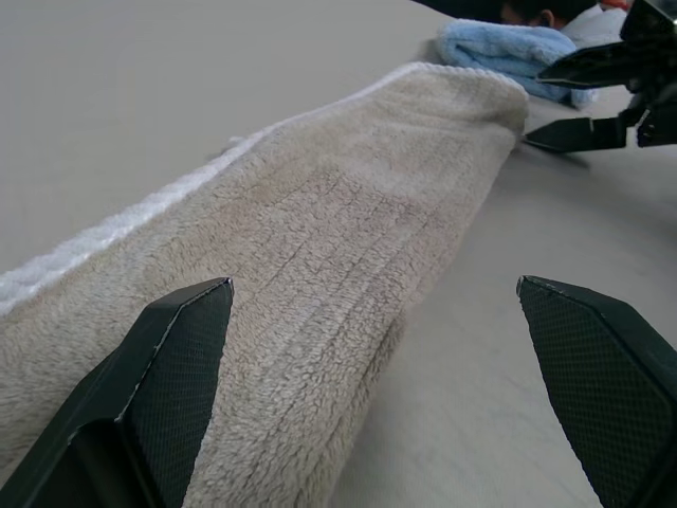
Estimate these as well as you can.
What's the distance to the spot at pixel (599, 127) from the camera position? About 289 millimeters
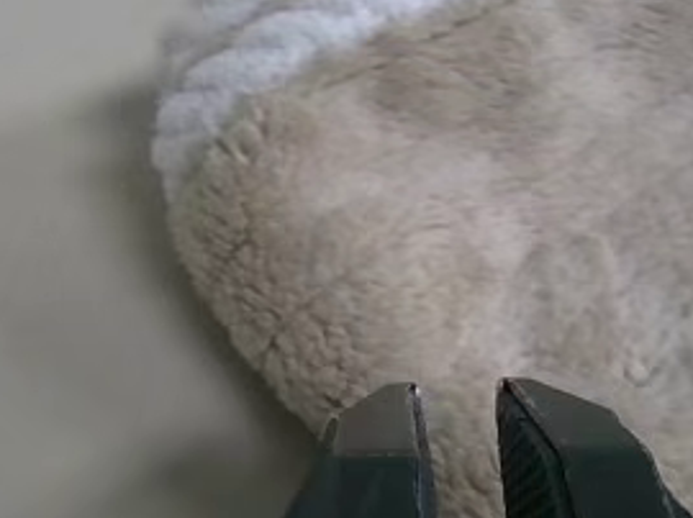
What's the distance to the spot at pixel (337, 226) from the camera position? About 124 millimeters
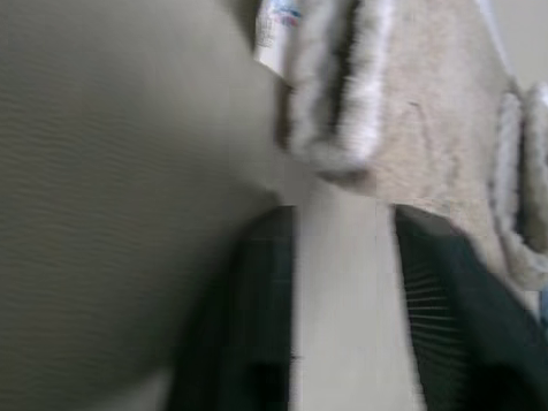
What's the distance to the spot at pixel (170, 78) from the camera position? About 73 millimeters
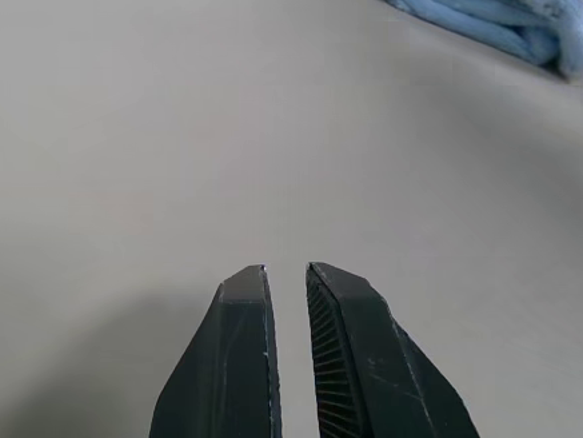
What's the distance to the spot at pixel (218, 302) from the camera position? About 78 millimeters
